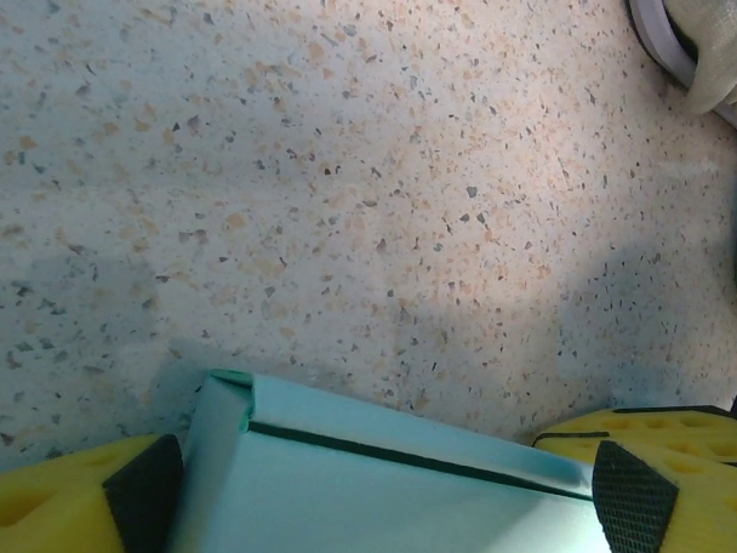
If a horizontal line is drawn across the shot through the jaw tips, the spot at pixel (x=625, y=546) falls below it.
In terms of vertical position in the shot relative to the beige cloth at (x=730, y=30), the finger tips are further down.
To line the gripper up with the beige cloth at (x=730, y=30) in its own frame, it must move 8cm up.
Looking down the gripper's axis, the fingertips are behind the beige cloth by 12cm.
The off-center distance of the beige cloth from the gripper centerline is 12cm right.
